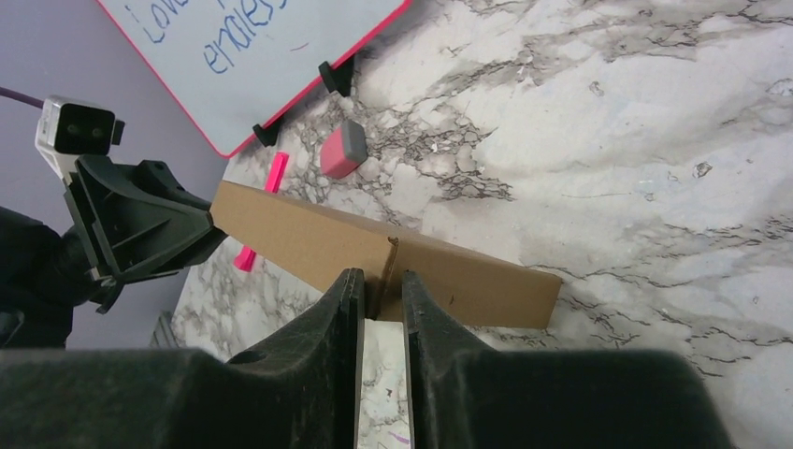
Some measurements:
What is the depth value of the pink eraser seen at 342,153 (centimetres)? 39 centimetres.
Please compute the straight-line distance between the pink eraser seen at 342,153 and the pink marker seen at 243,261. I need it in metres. 0.22 metres.
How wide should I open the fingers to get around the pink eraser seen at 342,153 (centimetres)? 6 centimetres.
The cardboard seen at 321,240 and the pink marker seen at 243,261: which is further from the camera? The pink marker.
